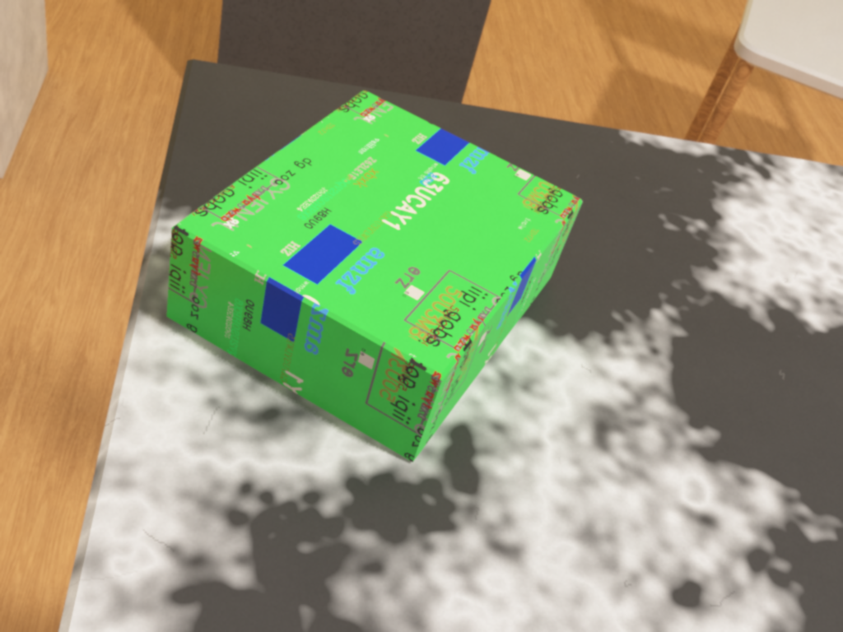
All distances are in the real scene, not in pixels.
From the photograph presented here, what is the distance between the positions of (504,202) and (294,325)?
0.221ft

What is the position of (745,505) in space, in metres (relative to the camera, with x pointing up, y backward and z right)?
(-0.045, -0.228, 0.077)

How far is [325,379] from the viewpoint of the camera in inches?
8.39

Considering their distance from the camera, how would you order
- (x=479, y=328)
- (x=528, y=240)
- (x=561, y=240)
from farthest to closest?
(x=561, y=240) > (x=528, y=240) > (x=479, y=328)

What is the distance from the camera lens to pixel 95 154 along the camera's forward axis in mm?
1721

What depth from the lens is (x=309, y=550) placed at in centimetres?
19.4

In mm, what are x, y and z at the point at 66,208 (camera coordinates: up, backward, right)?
(180, -1603, -594)

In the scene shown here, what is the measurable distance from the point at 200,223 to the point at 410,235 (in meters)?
0.048

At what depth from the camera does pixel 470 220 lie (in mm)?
234

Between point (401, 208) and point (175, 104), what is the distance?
176.4 cm

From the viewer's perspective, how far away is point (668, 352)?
0.261 metres

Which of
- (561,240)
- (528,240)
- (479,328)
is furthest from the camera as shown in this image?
(561,240)

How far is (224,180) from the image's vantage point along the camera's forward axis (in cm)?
27.2

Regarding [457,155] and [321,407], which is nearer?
[321,407]

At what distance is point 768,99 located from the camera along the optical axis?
8.124ft

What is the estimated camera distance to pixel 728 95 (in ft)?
5.312

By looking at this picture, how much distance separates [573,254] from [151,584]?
15.6 centimetres

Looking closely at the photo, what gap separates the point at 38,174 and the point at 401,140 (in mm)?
1554

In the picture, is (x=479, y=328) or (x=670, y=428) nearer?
(x=479, y=328)

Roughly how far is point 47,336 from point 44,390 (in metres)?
0.104

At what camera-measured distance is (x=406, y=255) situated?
0.721 ft

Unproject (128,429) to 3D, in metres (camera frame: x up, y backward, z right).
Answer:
(-0.024, -0.205, -0.063)
